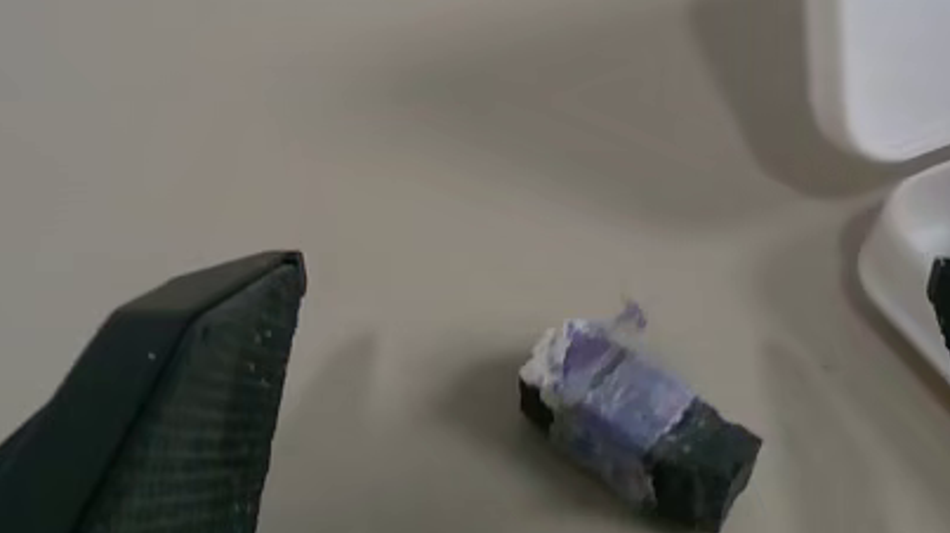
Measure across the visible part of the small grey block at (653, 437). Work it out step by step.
Real span ≈ 3.7 cm
Edges: (554, 330), (727, 517)
Span in pixels = sqrt((727 - 554)^2 + (517 - 330)^2) = 255 px
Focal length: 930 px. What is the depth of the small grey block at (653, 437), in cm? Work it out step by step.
Depth = focal length * real span / span in pixels = 930 * 3.7 / 255 = 13.5 cm
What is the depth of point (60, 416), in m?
0.064
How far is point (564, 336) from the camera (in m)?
0.143
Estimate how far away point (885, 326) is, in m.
0.164
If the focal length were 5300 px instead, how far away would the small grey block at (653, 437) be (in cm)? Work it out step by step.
Depth = focal length * real span / span in pixels = 5300 * 3.7 / 255 = 76.9 cm
